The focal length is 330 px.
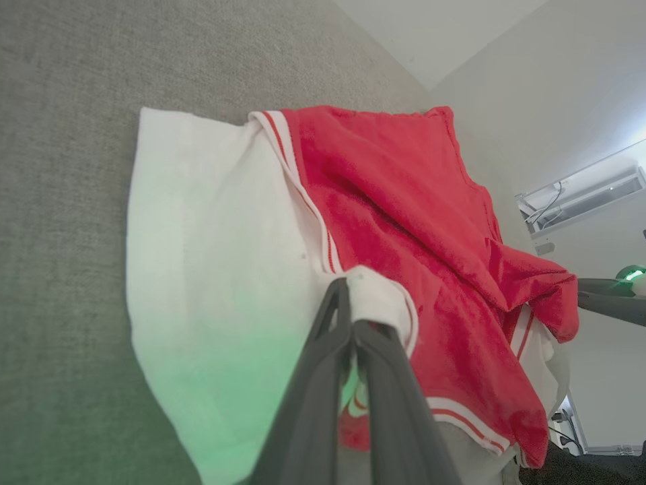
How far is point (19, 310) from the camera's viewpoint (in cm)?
10.1

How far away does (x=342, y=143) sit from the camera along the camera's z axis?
182 millimetres

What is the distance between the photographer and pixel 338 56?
10.99 inches

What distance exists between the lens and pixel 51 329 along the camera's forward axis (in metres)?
0.10

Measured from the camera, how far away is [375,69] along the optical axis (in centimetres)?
32.9

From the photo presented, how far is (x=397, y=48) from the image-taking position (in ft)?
2.05

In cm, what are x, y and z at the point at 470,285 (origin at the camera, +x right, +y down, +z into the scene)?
(10.9, 3.2, 23.8)

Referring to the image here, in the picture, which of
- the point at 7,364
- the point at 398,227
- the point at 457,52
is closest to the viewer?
the point at 7,364

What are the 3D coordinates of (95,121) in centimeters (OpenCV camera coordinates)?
(-8.4, -4.5, 12.8)

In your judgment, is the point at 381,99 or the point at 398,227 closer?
the point at 398,227

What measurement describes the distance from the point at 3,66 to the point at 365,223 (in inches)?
6.20

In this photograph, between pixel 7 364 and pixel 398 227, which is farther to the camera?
pixel 398 227

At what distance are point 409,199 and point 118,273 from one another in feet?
0.52

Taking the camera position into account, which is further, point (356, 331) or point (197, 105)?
point (197, 105)

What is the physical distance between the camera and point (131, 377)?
0.11m

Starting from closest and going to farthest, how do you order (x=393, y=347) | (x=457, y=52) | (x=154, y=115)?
1. (x=393, y=347)
2. (x=154, y=115)
3. (x=457, y=52)

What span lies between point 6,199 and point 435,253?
0.21 meters

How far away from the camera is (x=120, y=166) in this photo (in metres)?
0.13

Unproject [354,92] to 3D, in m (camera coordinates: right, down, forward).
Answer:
(0.027, -0.126, 0.273)

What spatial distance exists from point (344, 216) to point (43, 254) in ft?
0.40

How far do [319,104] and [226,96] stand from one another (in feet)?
0.26

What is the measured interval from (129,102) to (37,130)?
0.04 metres

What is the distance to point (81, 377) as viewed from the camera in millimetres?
106
